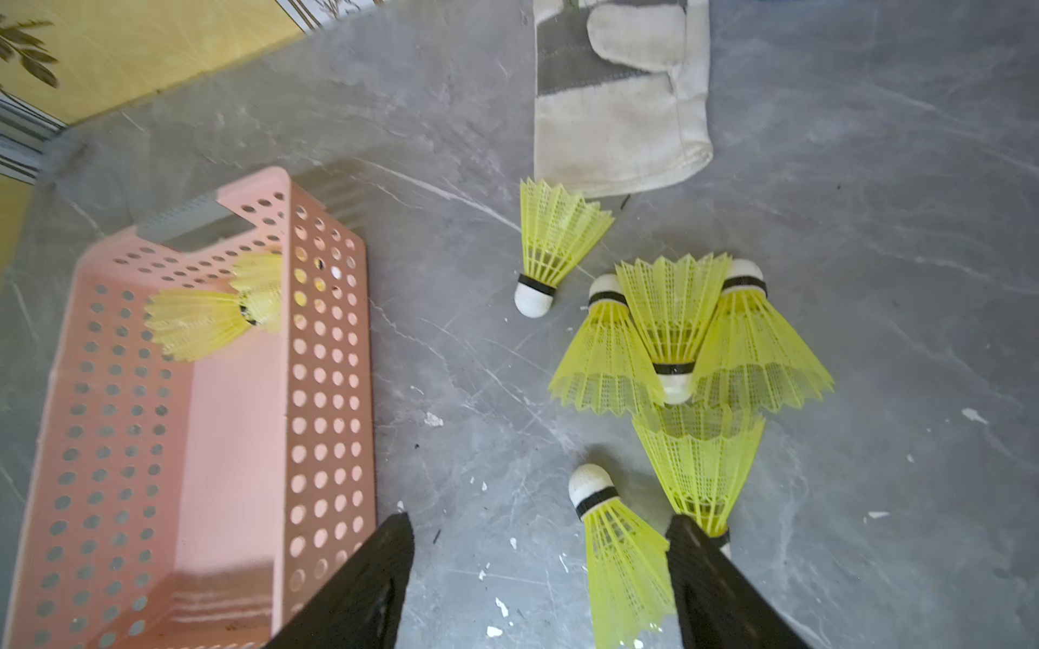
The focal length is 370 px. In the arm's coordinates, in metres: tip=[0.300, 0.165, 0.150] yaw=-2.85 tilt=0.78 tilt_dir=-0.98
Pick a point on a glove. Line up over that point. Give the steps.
Glove: pixel (619, 130)
Where the gripper would land: (593, 482)
Gap right in the picture ≈ 0.027 m
Gap up in the picture ≈ 0.230 m
Picture right, in the arm's axes = (cos(yaw), sin(yaw)) = (cos(-2.85), sin(-2.85)) = (-0.958, -0.287)
Picture up, in the arm's axes = (-sin(yaw), cos(yaw)) = (0.287, -0.958)
Move = gap right * picture right + gap up * picture up = 0.027 * (-0.958, -0.287) + 0.230 * (0.287, -0.958) = (0.040, -0.228) m
Target = tip + move = (0.300, 0.165) + (0.040, -0.228) = (0.340, -0.063) m
Length of the move = sqrt(0.040^2 + (-0.228)^2) = 0.231 m
Lined up already (within 0.02 m)? 0.231 >= 0.02, so no
